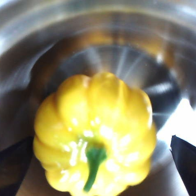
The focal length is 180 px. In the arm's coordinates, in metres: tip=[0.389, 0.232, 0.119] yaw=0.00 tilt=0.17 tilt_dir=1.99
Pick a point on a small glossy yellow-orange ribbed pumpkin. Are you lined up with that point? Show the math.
Small glossy yellow-orange ribbed pumpkin: at (94, 134)
Where the gripper would land: (103, 141)
Error right in the image ≈ -0.003 m
Error up in the image ≈ 0.016 m
Image right, in the arm's axes = (cos(yaw), sin(yaw)) = (cos(0.00), sin(0.00)) = (1.000, 0.000)
Image up, in the arm's axes = (-sin(yaw), cos(yaw)) = (0.000, 1.000)
Move = error right × image right + error up × image up = -0.003 × (1.000, 0.000) + 0.016 × (0.000, 1.000) = (-0.003, 0.016) m
Goal = tip + move = (0.389, 0.232) + (-0.003, 0.016) = (0.386, 0.248) m
Distance to move = √((-0.003)² + 0.016²) = 0.016 m
Lined up (within 0.02 m)? 0.016 < 0.02, so yes
